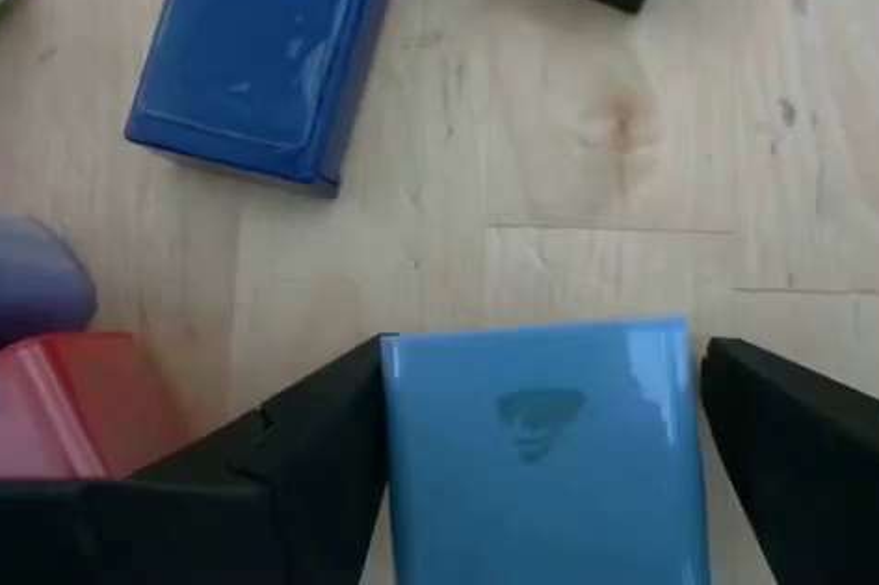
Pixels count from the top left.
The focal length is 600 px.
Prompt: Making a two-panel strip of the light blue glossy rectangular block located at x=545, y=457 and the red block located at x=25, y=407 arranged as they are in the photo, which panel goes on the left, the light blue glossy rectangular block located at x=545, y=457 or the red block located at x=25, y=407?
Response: The red block.

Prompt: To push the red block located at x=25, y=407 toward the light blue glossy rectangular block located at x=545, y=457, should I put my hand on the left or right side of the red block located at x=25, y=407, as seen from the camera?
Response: Left.

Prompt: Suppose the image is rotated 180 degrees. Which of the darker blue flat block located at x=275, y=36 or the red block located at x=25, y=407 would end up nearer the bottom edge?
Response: The darker blue flat block.

